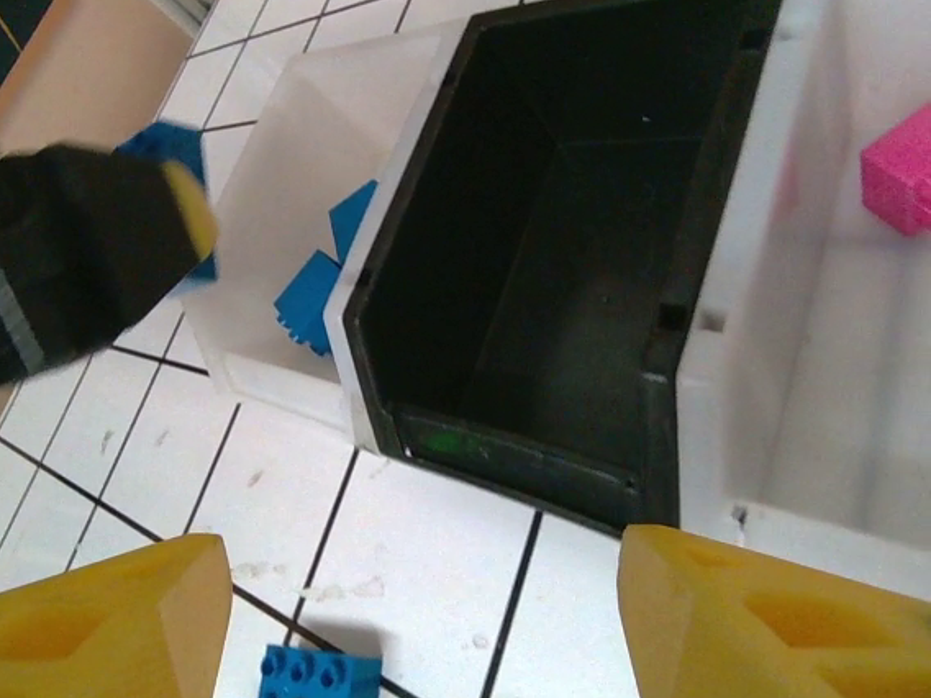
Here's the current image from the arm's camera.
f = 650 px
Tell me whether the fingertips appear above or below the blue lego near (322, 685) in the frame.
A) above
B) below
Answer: A
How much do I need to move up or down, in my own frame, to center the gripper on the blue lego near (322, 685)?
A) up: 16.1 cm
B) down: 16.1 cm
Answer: B
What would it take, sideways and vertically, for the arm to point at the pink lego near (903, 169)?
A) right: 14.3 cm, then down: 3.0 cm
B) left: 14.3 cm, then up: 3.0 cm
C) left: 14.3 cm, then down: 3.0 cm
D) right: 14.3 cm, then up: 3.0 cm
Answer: D
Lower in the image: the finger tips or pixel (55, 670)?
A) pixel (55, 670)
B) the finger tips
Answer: A
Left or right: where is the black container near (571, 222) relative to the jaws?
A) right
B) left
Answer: A
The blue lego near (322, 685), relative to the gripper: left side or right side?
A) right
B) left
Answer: B
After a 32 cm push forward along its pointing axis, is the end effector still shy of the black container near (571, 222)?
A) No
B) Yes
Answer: A
